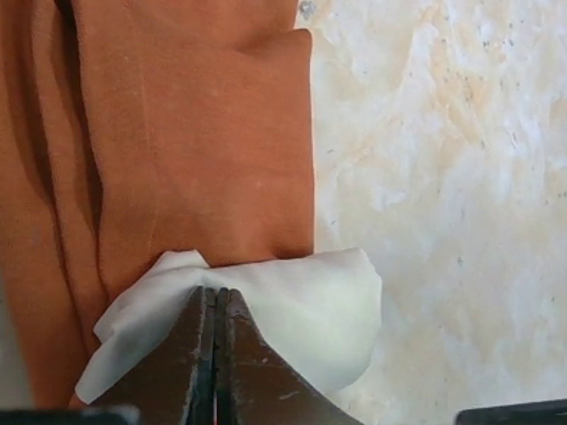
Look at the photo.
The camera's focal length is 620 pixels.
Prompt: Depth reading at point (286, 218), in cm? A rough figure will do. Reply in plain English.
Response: The distance between the lens and point (286, 218) is 17 centimetres.

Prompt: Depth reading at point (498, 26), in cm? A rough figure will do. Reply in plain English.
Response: The distance between the lens and point (498, 26) is 28 centimetres.

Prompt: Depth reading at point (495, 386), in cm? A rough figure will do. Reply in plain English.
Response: The distance between the lens and point (495, 386) is 25 centimetres.

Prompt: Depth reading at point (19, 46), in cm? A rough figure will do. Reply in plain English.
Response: The distance between the lens and point (19, 46) is 13 centimetres.

